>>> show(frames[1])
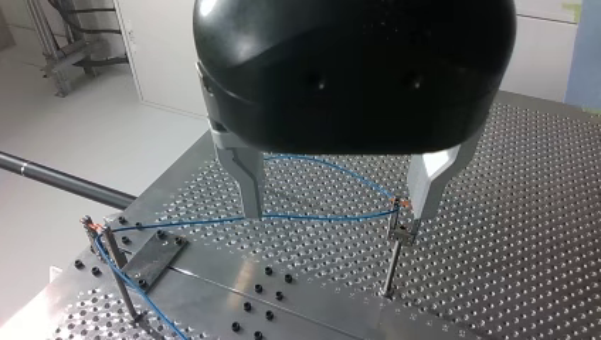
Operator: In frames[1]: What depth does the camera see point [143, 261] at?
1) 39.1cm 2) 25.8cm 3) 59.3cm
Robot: 3
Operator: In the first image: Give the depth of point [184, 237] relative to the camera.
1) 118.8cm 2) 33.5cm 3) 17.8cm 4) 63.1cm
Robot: 4
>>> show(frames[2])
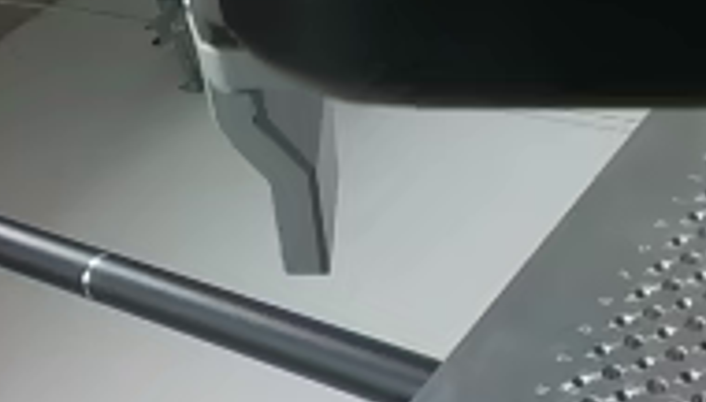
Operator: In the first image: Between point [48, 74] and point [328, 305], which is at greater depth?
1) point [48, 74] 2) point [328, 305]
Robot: 1
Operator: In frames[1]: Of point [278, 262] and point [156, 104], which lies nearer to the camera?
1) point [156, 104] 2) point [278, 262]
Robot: 2
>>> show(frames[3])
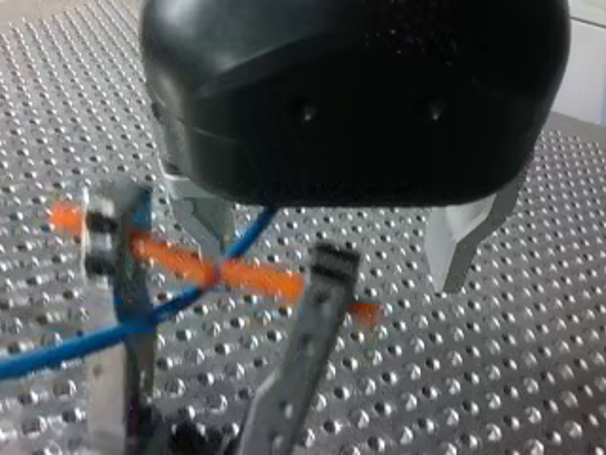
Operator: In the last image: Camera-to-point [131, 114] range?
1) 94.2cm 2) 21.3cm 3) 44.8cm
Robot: 3
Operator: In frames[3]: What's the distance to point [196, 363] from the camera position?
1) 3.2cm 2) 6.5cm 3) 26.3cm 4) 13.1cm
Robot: 3
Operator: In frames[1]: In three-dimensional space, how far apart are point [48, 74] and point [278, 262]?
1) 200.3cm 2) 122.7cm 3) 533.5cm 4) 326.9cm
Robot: 1
